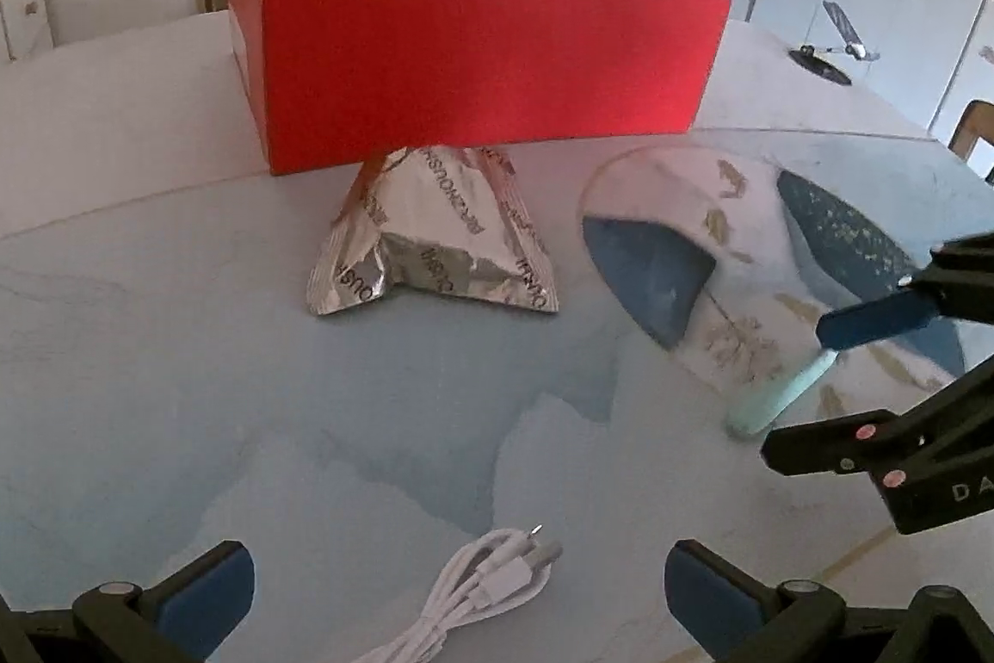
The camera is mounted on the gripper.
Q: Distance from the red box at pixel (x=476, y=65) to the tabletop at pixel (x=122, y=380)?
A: 22.9 cm
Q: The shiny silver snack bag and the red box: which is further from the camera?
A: The red box
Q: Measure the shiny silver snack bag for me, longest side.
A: 8.9 cm
